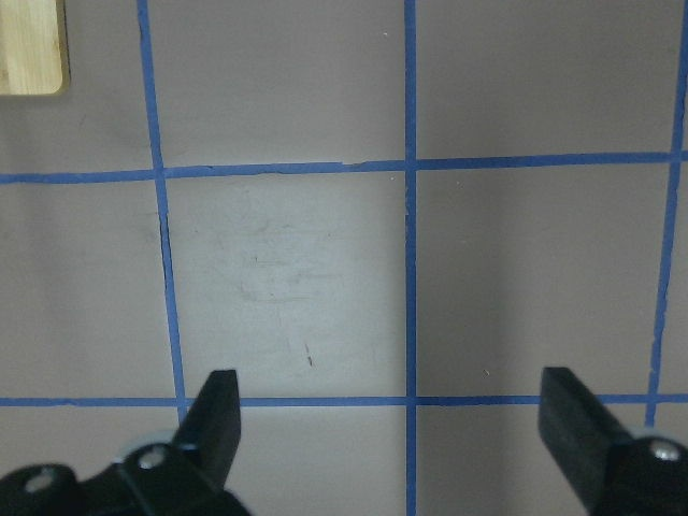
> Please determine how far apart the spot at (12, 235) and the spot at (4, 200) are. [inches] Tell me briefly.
The 3D distance between the spot at (12, 235) and the spot at (4, 200) comes to 1.4 inches.
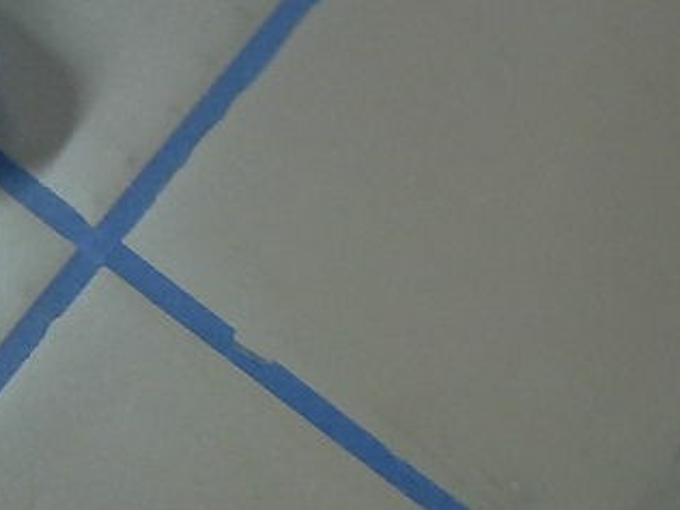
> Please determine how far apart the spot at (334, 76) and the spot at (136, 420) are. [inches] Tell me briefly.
The 3D distance between the spot at (334, 76) and the spot at (136, 420) comes to 5.4 inches.
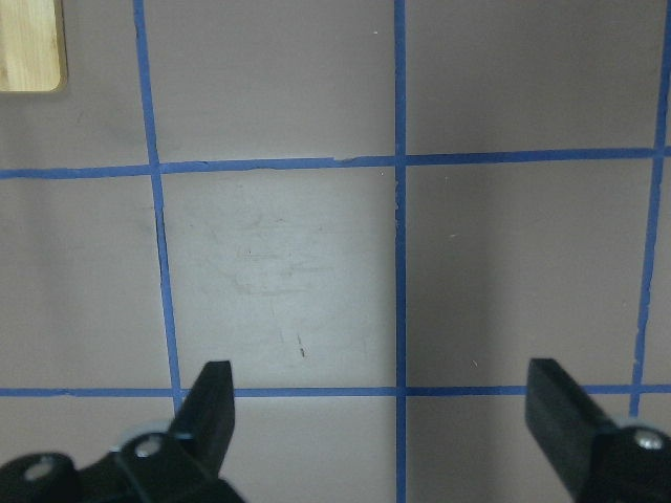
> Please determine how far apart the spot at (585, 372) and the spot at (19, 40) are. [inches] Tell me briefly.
The 3D distance between the spot at (585, 372) and the spot at (19, 40) comes to 24.9 inches.
